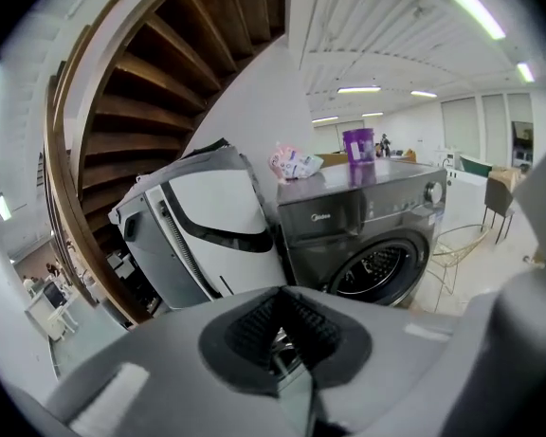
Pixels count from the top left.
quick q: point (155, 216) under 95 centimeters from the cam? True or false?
True.
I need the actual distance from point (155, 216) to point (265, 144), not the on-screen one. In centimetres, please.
142.0
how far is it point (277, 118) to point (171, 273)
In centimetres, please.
170.3
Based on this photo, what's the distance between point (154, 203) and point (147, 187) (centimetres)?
6.9
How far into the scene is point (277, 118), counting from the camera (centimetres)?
141.6
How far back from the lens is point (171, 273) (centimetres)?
53.1
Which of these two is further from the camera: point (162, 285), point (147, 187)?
point (162, 285)
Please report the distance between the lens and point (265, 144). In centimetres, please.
153.3
